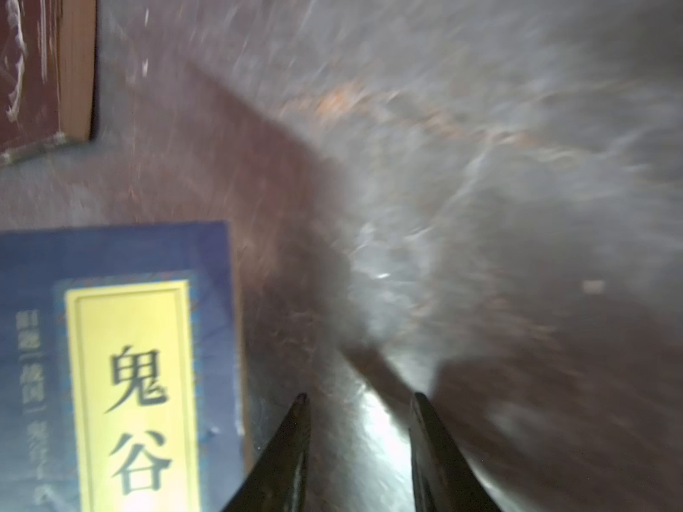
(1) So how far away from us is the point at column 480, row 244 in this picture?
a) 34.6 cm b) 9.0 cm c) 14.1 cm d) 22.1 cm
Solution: b)
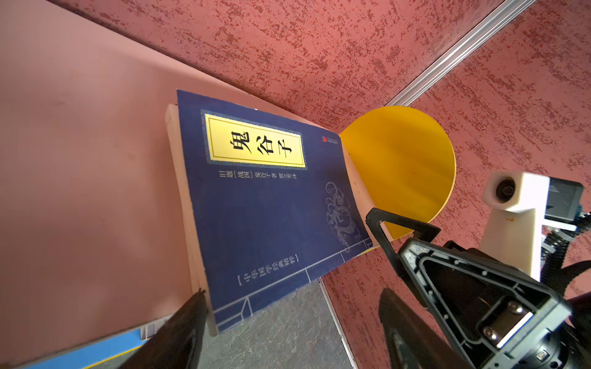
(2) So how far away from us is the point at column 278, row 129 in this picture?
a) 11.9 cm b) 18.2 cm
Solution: b)
